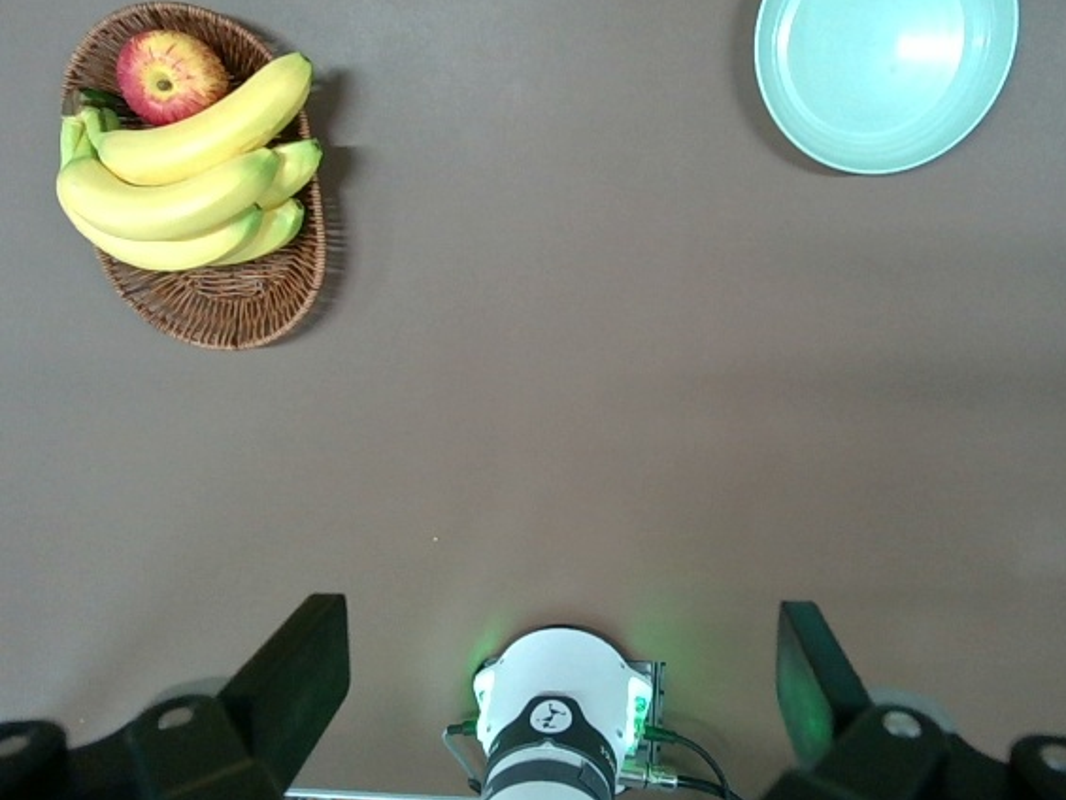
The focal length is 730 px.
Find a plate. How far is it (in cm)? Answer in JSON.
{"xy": [887, 40], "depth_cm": 57.4}
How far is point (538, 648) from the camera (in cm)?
74.3
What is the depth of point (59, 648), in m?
0.796
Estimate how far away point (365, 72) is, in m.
0.603
